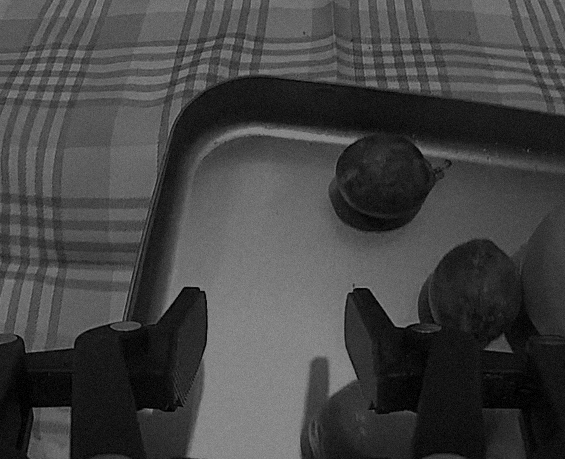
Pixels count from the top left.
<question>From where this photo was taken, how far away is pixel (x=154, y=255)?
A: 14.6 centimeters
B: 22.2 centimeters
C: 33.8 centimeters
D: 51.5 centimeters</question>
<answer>B</answer>
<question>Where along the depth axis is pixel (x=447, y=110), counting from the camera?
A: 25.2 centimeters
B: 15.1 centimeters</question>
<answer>A</answer>
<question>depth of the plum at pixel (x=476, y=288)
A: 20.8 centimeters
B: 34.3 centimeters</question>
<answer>A</answer>
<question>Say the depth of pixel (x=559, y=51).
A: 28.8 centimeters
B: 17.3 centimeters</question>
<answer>A</answer>
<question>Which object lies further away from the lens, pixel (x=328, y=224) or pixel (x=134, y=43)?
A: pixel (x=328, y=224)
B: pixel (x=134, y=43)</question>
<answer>B</answer>
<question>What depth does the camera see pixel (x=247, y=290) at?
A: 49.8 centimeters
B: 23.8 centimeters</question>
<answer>B</answer>
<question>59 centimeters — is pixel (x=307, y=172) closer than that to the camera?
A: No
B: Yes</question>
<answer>B</answer>
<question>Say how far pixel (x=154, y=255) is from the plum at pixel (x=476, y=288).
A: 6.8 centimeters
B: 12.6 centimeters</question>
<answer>B</answer>
